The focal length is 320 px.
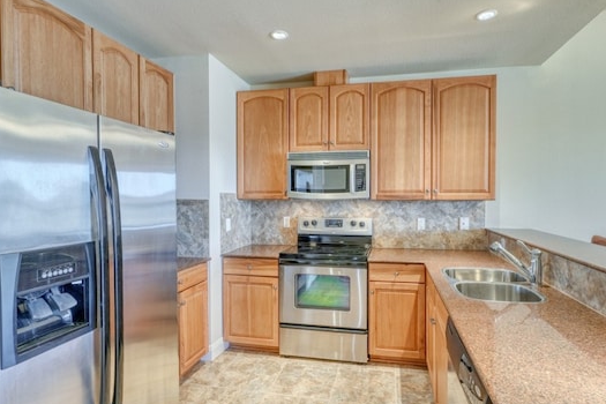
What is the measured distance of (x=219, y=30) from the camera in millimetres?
2314

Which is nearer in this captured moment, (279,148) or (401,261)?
(401,261)

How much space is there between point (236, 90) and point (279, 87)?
1.65 ft

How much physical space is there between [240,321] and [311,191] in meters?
1.32

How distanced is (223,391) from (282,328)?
645mm

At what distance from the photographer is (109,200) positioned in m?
1.41

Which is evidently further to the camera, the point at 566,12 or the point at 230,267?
the point at 230,267

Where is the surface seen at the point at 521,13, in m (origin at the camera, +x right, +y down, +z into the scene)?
(1.39, -1.20, 1.93)

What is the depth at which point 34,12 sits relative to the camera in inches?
65.4

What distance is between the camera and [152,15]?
2159mm

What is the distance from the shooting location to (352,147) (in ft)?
9.44

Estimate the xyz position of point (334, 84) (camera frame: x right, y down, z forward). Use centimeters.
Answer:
(30, -109, 296)

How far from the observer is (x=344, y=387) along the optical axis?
7.65 feet

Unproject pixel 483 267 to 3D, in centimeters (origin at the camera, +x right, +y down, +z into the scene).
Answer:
(128, 46, 215)

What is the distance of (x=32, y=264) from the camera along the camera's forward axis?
46.8 inches

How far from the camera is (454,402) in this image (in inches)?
50.7

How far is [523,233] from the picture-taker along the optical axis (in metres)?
2.42

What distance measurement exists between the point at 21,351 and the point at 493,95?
323cm

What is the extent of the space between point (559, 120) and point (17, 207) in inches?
145

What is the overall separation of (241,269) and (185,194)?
803mm

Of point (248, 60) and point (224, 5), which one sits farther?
point (248, 60)
